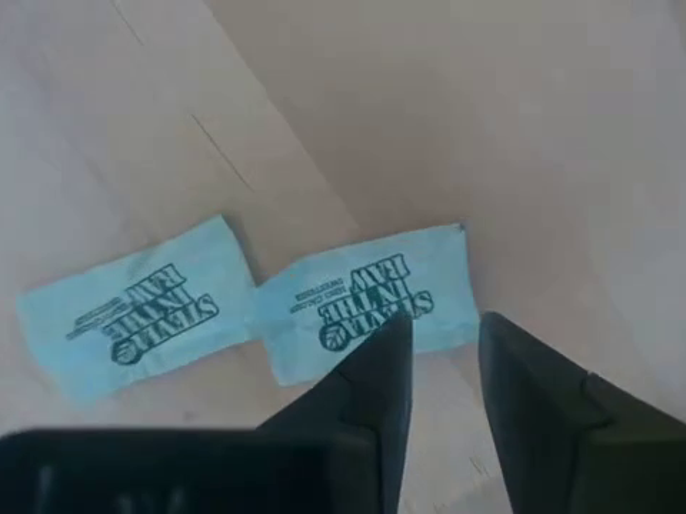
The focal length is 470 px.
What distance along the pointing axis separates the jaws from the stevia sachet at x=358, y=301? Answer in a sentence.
The stevia sachet at x=358, y=301 lies ahead of the gripper tips, along the gripper axis, by 1.9 cm.
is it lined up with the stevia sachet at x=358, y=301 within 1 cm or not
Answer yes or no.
No.
